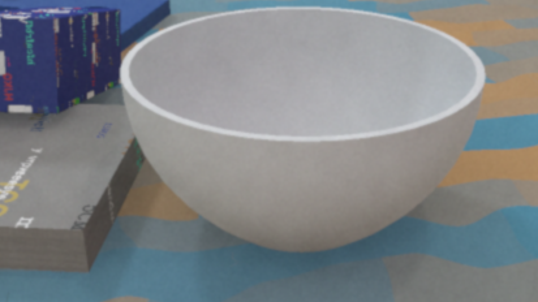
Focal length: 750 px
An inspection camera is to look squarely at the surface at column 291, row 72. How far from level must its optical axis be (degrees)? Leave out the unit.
24
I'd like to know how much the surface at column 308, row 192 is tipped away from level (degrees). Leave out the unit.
76
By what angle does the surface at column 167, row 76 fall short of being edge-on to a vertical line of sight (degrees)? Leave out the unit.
13
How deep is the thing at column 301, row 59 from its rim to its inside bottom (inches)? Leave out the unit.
2.4
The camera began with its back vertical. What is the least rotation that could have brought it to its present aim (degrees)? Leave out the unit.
28
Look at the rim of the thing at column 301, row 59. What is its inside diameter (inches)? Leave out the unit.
4.8
